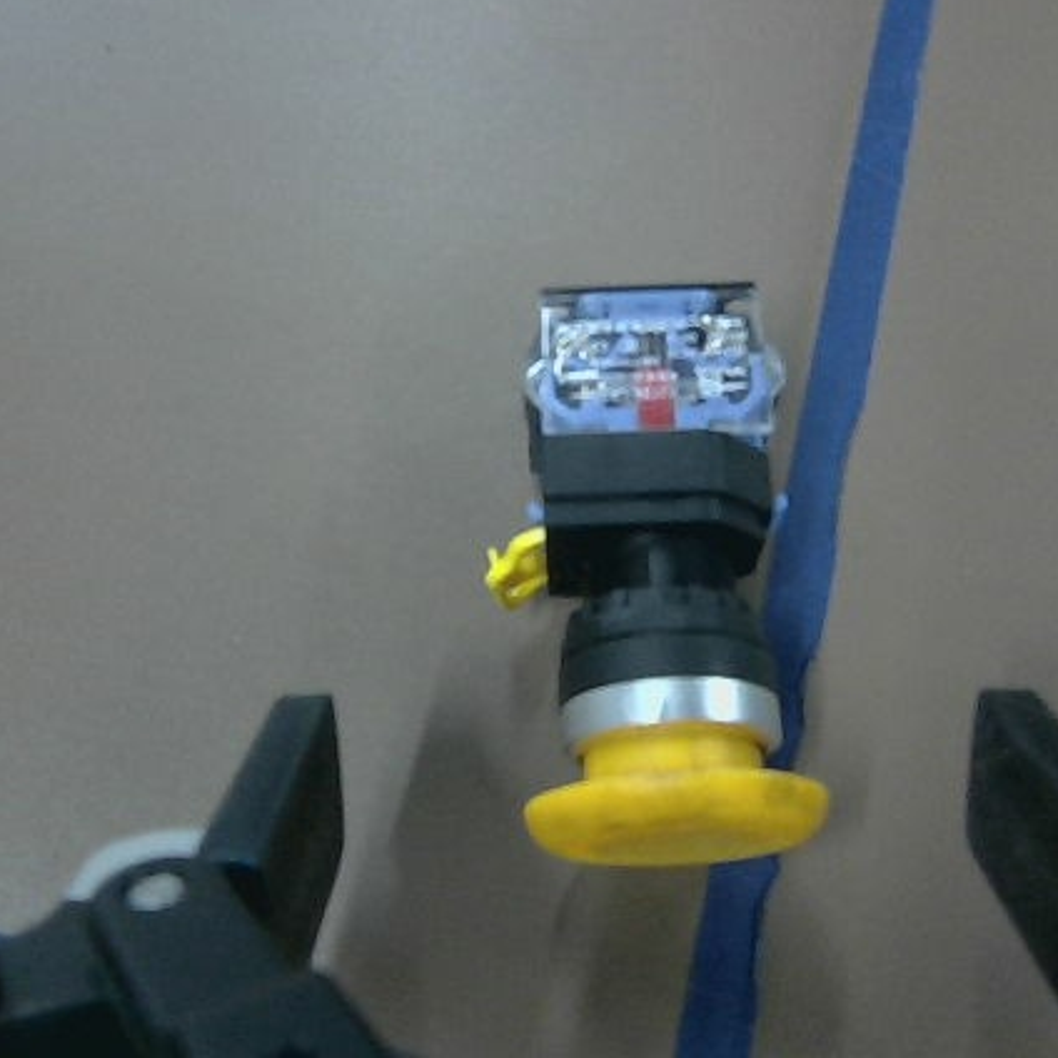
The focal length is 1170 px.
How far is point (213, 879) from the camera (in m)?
0.105
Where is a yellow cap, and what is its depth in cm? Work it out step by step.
Location: (684, 794)
Edge pixels: (542, 793), (827, 793)
Apparent size = 827 - 542 = 285 px
True size: about 3.5 cm
Distance from the camera = focal length * true size / apparent size = 1170 * 3.5 / 285 = 14.4 cm
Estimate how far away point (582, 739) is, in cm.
14.8
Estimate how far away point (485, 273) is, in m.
0.205
